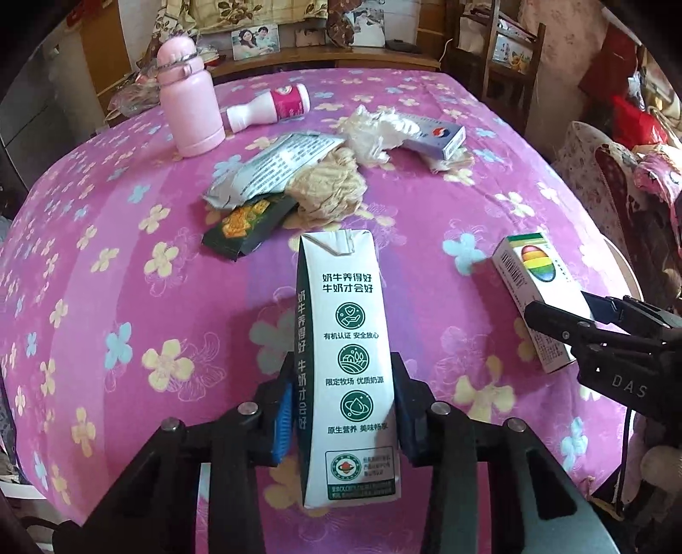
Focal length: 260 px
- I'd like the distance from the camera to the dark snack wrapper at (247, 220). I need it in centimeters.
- 17.9 centimeters
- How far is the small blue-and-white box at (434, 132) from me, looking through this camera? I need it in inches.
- 8.5 inches
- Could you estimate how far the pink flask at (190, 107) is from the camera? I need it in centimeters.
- 20.6 centimeters
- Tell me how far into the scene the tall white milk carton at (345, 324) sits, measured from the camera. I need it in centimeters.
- 9.9 centimeters
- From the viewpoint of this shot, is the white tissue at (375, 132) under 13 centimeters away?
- No
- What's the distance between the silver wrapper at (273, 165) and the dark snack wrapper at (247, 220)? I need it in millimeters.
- 53 millimeters
